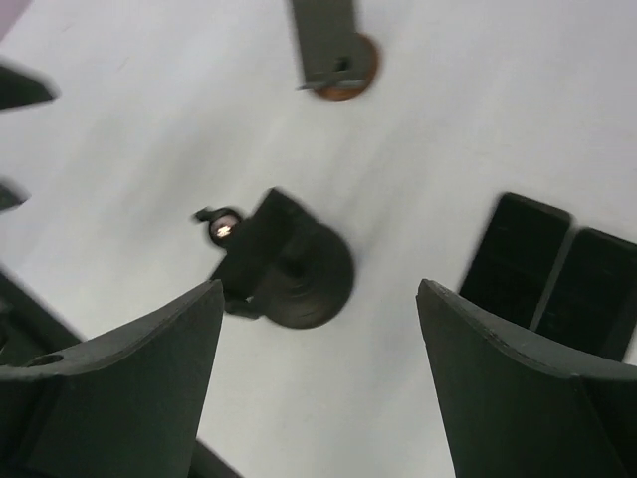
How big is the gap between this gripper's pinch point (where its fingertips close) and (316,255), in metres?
0.242

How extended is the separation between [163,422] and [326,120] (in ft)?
1.301

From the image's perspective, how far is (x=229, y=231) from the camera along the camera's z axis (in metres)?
0.234

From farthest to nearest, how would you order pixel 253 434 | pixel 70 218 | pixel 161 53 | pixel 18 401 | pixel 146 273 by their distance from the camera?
pixel 161 53 > pixel 70 218 > pixel 146 273 > pixel 253 434 > pixel 18 401

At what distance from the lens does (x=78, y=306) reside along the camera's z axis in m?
0.459

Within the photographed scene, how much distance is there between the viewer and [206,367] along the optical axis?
128 mm

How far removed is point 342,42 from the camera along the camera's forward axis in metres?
0.386

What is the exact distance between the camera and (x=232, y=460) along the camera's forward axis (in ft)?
1.236

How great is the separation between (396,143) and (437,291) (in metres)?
0.318

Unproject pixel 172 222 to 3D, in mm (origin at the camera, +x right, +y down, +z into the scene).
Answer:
(-177, -22, 457)

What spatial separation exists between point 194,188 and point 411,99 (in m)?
0.269

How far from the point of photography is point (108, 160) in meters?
0.501

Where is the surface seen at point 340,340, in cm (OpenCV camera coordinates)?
(1.8, 9.6, 38.1)

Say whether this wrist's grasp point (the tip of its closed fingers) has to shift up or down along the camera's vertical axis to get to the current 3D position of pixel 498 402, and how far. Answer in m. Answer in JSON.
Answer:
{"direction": "down", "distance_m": 0.017}

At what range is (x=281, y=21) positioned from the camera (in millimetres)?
494

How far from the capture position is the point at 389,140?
0.421m

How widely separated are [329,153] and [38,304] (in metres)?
0.402

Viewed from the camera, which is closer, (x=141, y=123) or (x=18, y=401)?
(x=18, y=401)

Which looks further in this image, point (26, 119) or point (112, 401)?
point (26, 119)

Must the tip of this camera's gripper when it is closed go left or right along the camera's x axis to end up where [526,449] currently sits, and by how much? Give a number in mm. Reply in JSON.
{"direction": "right", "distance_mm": 39}

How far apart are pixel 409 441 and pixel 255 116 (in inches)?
15.19

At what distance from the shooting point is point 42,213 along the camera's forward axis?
0.505 m

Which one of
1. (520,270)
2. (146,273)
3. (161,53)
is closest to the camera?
(520,270)

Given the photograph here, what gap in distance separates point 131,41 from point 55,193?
0.238m

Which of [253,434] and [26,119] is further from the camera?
[26,119]

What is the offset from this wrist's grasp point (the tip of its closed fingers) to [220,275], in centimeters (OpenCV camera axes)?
(-5.6, 0.2, 6.6)

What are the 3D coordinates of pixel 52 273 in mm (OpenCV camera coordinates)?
(-336, 39, 478)
